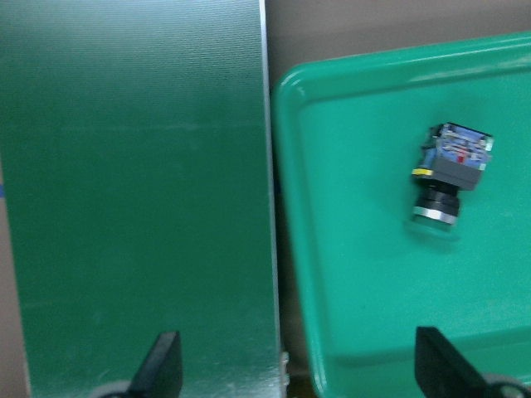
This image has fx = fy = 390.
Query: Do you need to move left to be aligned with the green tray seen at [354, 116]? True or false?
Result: False.
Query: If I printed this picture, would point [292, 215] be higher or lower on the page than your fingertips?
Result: Point [292, 215] is higher in the picture.
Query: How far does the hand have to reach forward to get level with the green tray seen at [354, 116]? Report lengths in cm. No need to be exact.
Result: 12cm or so.
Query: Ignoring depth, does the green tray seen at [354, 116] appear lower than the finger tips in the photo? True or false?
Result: False.
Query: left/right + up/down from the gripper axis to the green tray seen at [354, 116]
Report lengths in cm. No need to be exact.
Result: It's 5cm to the right and 10cm up in the gripper's frame.
